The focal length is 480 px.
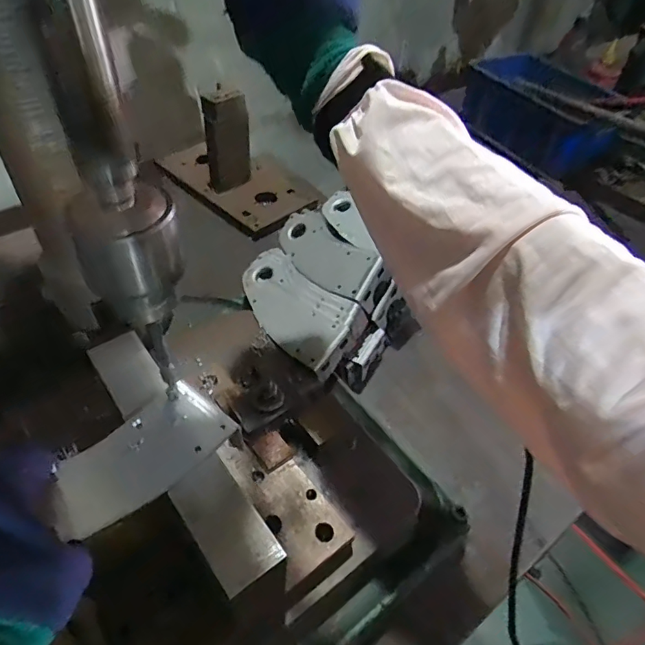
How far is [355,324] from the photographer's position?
53.9cm

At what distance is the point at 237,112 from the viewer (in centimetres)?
75.4

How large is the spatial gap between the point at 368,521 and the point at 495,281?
290 millimetres

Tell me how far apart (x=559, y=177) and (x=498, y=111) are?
191 mm

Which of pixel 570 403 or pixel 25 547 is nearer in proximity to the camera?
pixel 570 403

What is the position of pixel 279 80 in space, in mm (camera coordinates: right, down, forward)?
(-28, -157, 308)

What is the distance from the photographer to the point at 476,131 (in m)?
1.133

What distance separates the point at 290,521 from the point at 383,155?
29.0cm

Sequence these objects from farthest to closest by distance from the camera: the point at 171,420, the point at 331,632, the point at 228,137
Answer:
the point at 228,137
the point at 331,632
the point at 171,420

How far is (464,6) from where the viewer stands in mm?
1522

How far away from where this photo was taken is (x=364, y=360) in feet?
1.883

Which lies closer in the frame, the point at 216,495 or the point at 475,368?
the point at 475,368

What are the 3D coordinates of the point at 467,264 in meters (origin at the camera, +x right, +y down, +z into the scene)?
(0.073, -0.029, 0.245)

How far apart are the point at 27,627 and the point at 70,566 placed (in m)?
0.035

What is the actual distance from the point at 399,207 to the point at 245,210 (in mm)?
586

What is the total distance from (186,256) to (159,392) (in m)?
0.494

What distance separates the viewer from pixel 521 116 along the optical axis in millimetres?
979

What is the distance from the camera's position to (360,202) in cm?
28.3

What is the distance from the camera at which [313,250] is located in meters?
0.615

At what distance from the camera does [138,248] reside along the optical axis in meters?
0.230

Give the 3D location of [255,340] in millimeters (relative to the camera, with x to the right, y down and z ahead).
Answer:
(-77, 20, 541)

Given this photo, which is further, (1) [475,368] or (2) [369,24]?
(2) [369,24]

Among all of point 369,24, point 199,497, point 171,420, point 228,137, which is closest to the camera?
point 199,497
